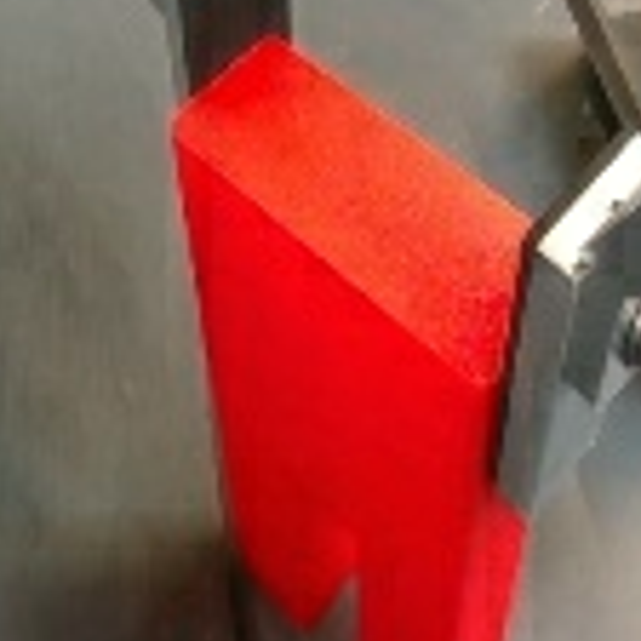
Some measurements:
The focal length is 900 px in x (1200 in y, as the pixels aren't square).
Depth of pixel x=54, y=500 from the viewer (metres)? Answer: 0.179m
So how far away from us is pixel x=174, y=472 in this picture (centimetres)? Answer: 20.8cm
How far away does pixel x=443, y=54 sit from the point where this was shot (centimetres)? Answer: 31.9cm
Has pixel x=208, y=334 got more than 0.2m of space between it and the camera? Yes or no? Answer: no
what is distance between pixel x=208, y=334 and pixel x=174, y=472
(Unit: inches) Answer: 1.9in
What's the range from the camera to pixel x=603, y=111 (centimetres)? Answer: 30.1cm
